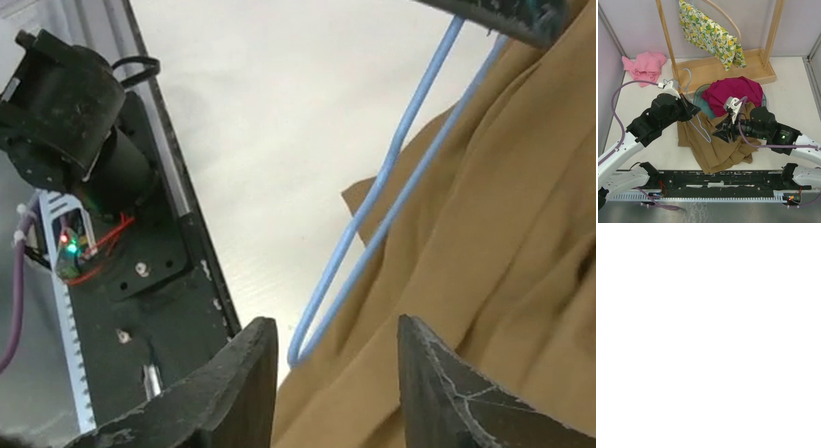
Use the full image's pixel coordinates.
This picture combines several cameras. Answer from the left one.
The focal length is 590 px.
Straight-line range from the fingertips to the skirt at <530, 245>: 186mm.
